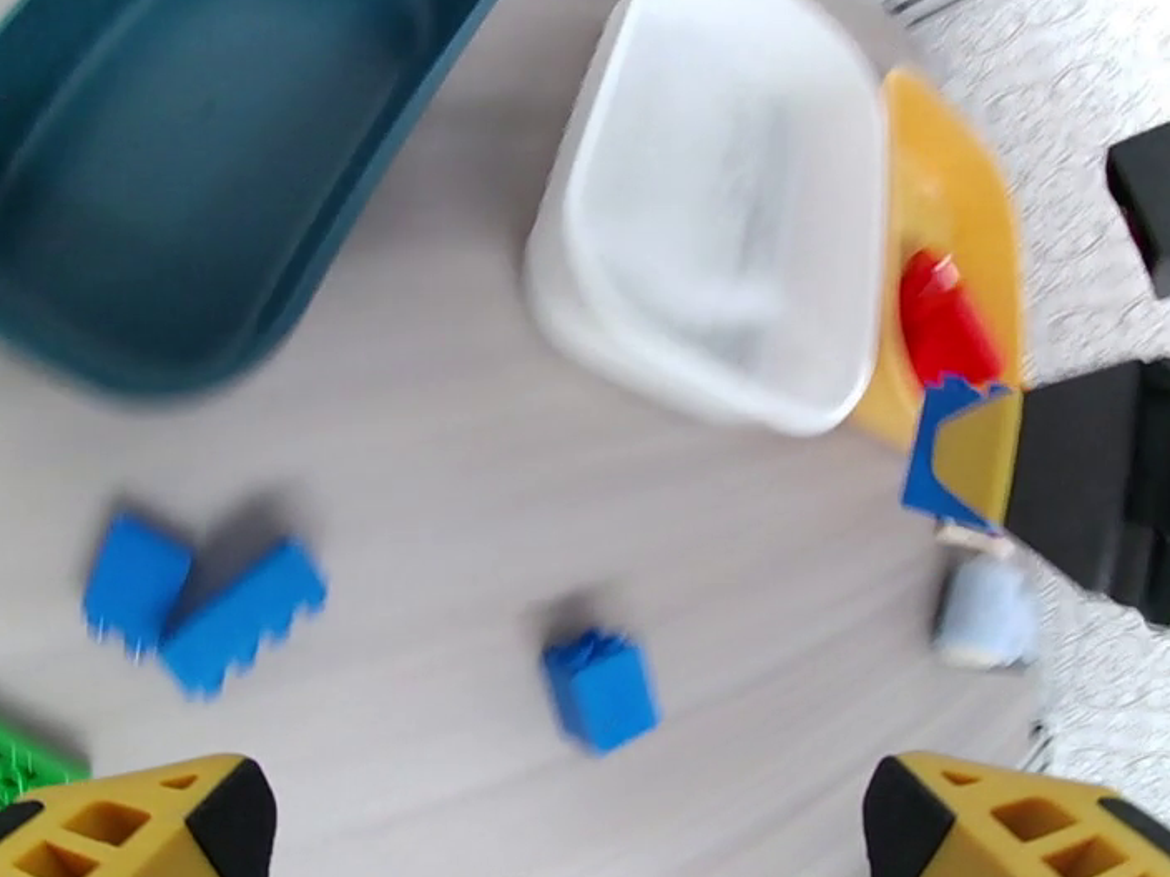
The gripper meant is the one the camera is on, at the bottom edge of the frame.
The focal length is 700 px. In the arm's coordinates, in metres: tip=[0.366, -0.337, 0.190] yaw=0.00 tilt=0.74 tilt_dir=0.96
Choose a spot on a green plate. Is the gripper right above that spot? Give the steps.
Green plate: at (0, 756)
Where the gripper would land: (324, 653)
Offset right in the picture ≈ -0.132 m
Offset up in the picture ≈ -0.043 m
Picture right, in the arm's axes = (cos(yaw), sin(yaw)) = (cos(0.00), sin(0.00)) = (1.000, 0.000)
Picture up, in the arm's axes = (-sin(yaw), cos(yaw)) = (0.000, 1.000)
Move = offset right × picture right + offset up × picture up = -0.132 × (1.000, 0.000) + (-0.043) × (0.000, 1.000) = (-0.132, -0.043) m
Target = tip + move = (0.366, -0.337) + (-0.132, -0.043) = (0.234, -0.380) m
Length of the move = √((-0.132)² + (-0.043)²) = 0.139 m
Lined up (within 0.02 m)? 0.139 ≥ 0.02, so no
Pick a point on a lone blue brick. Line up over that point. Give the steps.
Lone blue brick: at (599, 690)
Where the gripper would land: (324, 653)
Offset right in the picture ≈ 0.102 m
Offset up in the picture ≈ -0.015 m
Picture right, in the arm's axes = (cos(yaw), sin(yaw)) = (cos(0.00), sin(0.00)) = (1.000, 0.000)
Picture up, in the arm's axes = (-sin(yaw), cos(yaw)) = (0.000, 1.000)
Move = offset right × picture right + offset up × picture up = 0.102 × (1.000, 0.000) + (-0.015) × (0.000, 1.000) = (0.102, -0.015) m
Target = tip + move = (0.366, -0.337) + (0.102, -0.015) = (0.468, -0.352) m
Length of the move = √(0.102² + (-0.015)²) = 0.103 m
Lined up already (within 0.02 m)? 0.103 ≥ 0.02, so no
